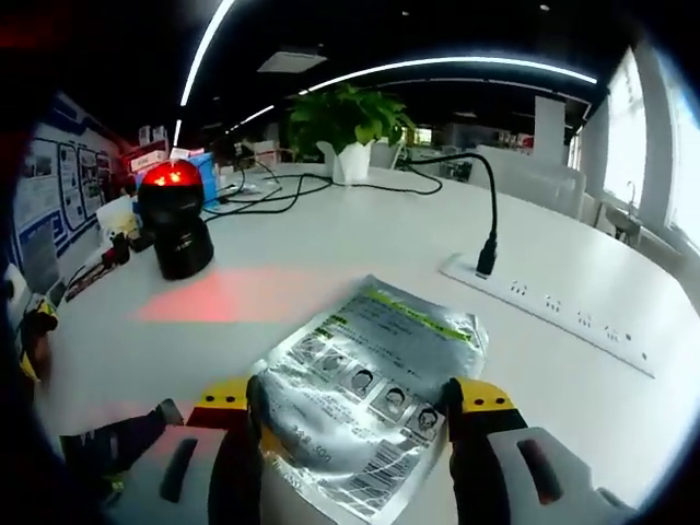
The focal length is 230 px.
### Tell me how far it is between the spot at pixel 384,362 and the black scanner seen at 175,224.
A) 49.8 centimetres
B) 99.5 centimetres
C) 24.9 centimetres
C)

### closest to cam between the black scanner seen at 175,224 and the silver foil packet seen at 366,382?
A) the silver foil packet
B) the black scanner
A)

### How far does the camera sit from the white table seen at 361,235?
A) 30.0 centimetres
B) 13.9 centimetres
A)

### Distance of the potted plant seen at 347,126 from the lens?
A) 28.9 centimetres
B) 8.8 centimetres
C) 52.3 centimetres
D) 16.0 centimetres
C)

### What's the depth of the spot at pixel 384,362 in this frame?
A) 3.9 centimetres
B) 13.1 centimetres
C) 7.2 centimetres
B)

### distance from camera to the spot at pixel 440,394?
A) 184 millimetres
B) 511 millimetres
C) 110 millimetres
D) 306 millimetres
C)

